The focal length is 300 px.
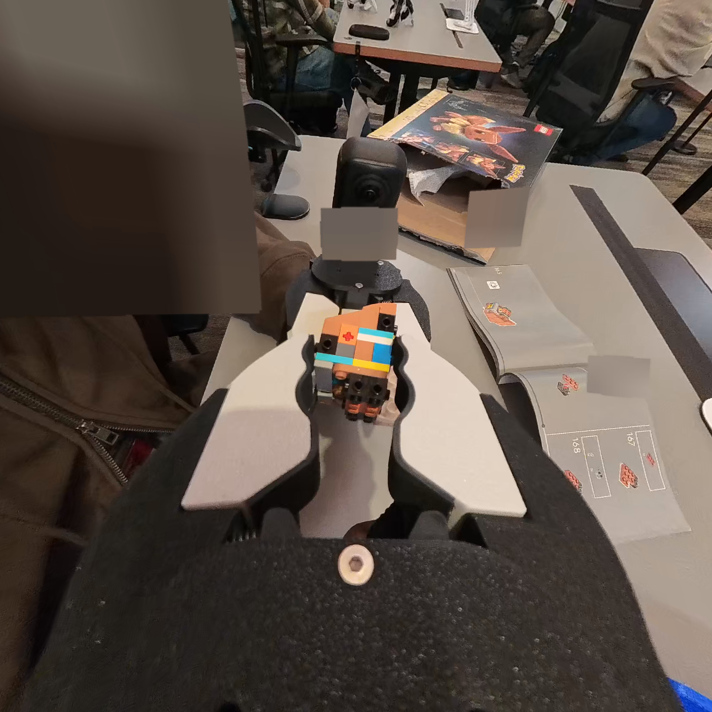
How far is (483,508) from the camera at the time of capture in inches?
2.47

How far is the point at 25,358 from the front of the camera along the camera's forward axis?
8.36 inches

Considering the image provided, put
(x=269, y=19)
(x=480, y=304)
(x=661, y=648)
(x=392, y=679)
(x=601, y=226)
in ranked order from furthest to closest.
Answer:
(x=269, y=19)
(x=601, y=226)
(x=480, y=304)
(x=661, y=648)
(x=392, y=679)

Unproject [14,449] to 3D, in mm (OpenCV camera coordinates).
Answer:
(-224, 61, 196)

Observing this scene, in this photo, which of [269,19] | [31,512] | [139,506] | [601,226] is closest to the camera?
[139,506]

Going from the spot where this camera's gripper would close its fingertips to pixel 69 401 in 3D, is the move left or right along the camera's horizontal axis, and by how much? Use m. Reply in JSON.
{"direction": "left", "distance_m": 0.223}

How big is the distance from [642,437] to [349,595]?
376 mm

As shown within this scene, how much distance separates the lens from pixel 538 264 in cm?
45.6

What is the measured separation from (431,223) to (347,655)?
0.528 m

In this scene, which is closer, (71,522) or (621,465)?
(71,522)

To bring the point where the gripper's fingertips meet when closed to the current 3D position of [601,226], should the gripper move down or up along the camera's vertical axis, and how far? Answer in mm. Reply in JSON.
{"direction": "up", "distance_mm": 218}

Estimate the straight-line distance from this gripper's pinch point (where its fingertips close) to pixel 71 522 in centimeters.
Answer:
27.0

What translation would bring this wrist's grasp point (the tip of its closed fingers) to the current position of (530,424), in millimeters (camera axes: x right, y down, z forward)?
(186, 81, 173)

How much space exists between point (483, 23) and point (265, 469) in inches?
172.23

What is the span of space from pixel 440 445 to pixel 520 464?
0.019m

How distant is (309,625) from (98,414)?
0.962ft

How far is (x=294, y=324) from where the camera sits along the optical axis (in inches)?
7.40

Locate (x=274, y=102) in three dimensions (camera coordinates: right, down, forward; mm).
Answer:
(-421, -1320, 1553)

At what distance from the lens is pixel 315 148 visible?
592 millimetres

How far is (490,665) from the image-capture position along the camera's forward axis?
0.040 metres

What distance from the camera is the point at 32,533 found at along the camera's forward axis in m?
0.191

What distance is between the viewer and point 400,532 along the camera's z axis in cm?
25.0

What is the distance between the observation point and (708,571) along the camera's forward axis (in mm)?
257

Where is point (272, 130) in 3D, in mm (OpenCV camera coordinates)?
(-119, -322, 427)

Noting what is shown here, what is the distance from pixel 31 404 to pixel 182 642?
0.860 feet

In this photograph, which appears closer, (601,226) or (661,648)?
(661,648)

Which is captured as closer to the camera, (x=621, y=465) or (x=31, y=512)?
(x=31, y=512)
